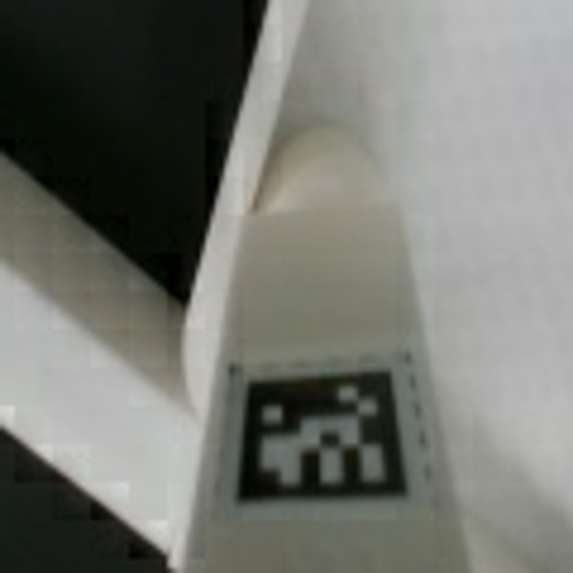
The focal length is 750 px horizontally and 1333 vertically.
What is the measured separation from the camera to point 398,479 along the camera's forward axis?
80mm

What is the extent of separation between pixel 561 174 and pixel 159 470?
3.93 inches

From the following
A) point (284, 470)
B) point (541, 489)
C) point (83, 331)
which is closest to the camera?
point (284, 470)

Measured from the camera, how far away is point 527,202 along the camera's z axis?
17.8 centimetres

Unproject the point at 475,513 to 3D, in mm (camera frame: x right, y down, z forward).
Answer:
(49, 33, 195)

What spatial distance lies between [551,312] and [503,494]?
0.03m

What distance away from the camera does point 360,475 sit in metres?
0.08

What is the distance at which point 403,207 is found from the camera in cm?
18.0

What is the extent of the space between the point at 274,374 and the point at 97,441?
0.246ft

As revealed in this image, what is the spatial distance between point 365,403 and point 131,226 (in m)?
0.10

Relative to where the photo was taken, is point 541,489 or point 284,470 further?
point 541,489

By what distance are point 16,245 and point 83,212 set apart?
0.02 m

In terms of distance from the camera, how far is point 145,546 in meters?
0.20

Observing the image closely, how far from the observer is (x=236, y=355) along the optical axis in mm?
109

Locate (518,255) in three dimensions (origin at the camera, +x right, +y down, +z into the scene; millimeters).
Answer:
(55, -4, 181)

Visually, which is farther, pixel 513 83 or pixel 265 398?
pixel 513 83

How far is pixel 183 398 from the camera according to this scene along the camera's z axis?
16.7cm

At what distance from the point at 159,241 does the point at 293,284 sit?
0.07 meters

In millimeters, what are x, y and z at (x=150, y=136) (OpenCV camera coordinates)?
(-32, -20, 181)

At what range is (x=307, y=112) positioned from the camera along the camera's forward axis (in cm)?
17.6

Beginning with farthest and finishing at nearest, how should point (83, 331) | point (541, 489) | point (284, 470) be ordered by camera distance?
point (541, 489), point (83, 331), point (284, 470)

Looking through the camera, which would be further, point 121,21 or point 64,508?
point 64,508

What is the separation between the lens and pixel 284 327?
0.374 feet
